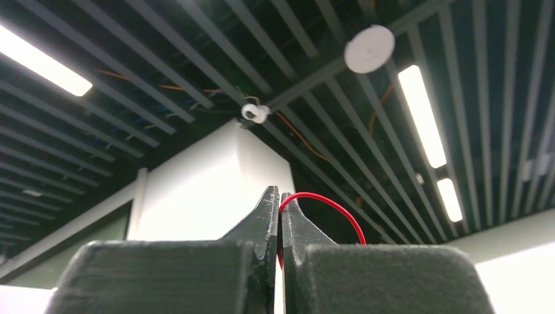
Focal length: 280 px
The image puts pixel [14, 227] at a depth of two hundred ten centimetres.
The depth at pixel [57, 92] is one hundred forty-nine centimetres.
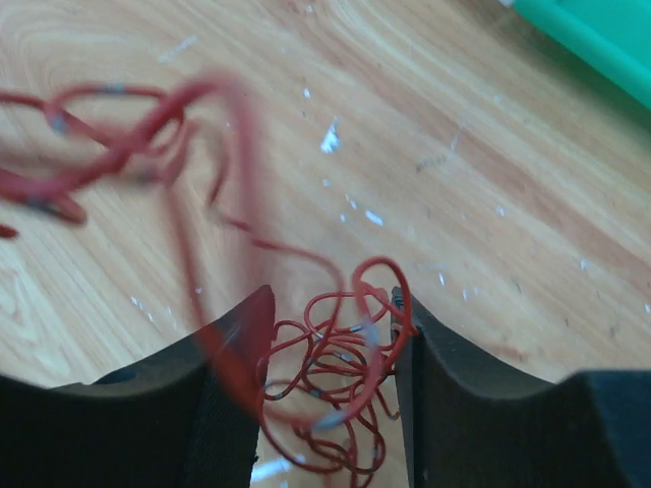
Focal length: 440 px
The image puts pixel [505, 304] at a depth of seventeen centimetres.
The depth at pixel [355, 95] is twenty-one centimetres.
